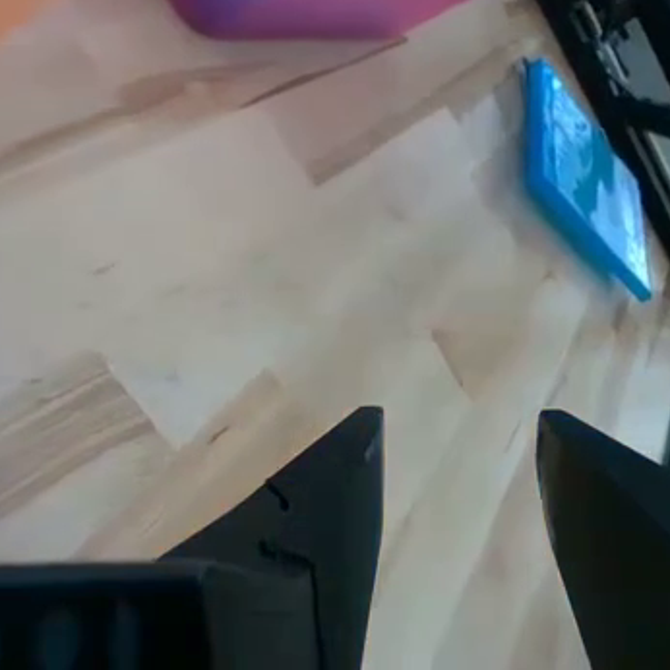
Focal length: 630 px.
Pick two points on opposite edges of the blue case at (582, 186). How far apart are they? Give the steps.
Physical span ~ 18.3 cm
Edge pixels: (527, 107), (651, 285)
Span in pixels = sqrt((651 - 527)**2 + (285 - 107)**2) = 217 px
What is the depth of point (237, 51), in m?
0.27
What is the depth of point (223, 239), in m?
0.24
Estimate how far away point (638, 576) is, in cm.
7.1
